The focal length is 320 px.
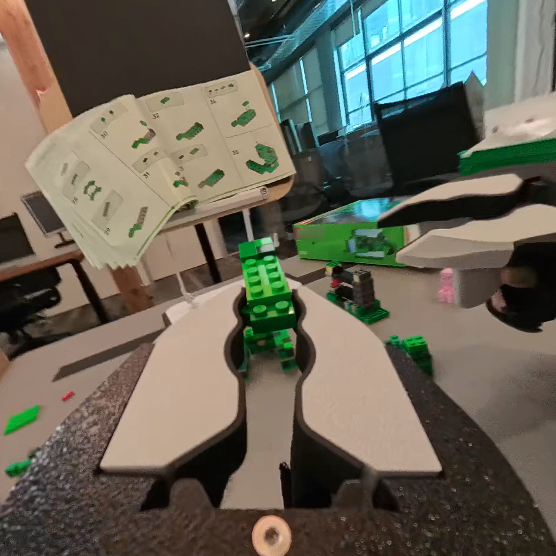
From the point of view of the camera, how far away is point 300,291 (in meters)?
0.122

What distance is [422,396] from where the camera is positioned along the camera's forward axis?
0.251ft

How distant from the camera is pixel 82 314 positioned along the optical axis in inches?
130.26

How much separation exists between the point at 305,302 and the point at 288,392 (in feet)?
0.702

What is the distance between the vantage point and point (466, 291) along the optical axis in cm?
20.3

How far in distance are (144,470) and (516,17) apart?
497.6cm

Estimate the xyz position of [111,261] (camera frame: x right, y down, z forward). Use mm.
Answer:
(-234, -19, 453)

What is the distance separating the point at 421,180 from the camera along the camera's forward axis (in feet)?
3.795

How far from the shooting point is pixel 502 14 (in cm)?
367.1

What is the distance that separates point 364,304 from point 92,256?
383 millimetres

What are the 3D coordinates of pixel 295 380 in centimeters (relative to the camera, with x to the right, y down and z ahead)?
(1.8, 10.7, 31.8)

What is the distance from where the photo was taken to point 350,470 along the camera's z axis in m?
0.062

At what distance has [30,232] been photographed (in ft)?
10.654

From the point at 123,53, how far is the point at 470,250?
550mm

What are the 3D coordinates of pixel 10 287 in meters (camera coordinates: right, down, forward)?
(-1.237, 0.059, 1.463)

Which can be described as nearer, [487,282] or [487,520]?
[487,520]

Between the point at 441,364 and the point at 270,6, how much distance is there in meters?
6.079

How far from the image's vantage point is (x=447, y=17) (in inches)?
176.91

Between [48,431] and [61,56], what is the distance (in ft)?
1.614
